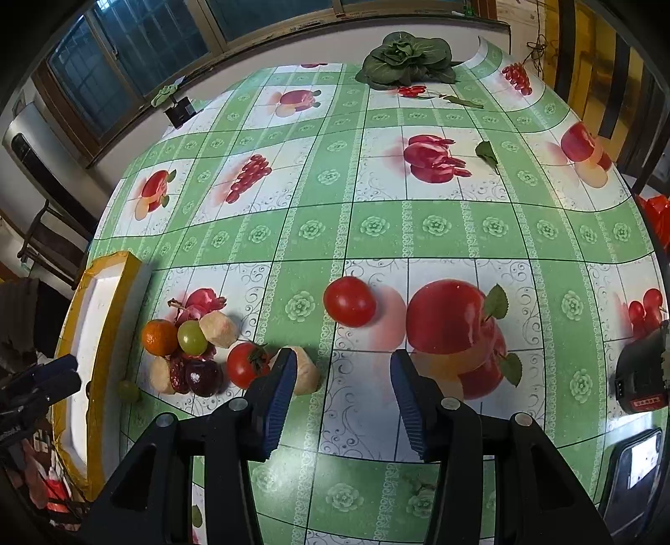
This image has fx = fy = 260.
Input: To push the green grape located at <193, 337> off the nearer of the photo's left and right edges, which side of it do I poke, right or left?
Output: right
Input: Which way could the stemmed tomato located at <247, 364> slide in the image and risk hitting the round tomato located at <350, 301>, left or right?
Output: right
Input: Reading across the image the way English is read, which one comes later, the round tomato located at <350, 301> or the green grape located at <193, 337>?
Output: the round tomato
